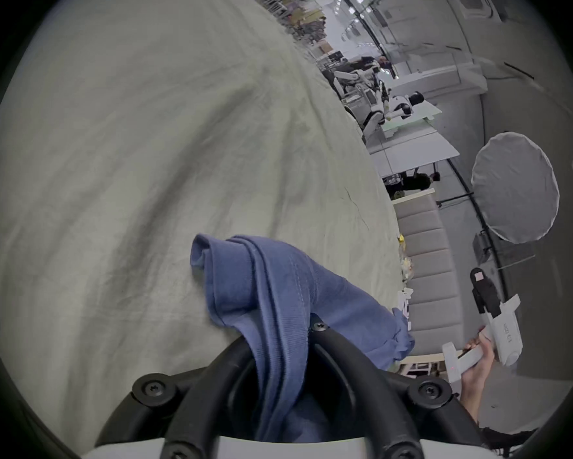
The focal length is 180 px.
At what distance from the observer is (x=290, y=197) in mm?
187

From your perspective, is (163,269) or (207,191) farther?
(207,191)

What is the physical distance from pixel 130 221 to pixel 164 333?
0.058m

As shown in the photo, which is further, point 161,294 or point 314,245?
point 314,245

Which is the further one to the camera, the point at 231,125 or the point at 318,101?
the point at 318,101

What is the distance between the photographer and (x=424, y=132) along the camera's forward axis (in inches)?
104.15

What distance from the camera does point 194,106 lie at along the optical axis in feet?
0.369

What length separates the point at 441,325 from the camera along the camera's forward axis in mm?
697

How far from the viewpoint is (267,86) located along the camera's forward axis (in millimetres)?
210

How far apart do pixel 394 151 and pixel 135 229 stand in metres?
3.796

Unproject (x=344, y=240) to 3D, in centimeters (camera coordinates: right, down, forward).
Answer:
(8.9, 1.7, 27.6)

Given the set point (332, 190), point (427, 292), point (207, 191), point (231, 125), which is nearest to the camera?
point (207, 191)

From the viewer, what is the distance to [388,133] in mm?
3073

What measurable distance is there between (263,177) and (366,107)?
12.815 ft

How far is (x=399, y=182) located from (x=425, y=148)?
58.06 inches

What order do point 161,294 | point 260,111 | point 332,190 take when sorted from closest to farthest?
point 161,294 → point 260,111 → point 332,190

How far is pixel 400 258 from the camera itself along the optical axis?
0.907 metres

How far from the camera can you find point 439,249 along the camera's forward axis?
3.009 feet

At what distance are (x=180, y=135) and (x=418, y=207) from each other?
4.919 ft

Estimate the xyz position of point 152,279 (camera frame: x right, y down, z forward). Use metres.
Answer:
(-0.066, 0.024, 0.074)

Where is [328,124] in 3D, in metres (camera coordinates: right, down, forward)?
(0.100, -0.253, 0.394)

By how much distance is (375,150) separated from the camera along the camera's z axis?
3254mm

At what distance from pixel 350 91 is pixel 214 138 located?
14.277 feet
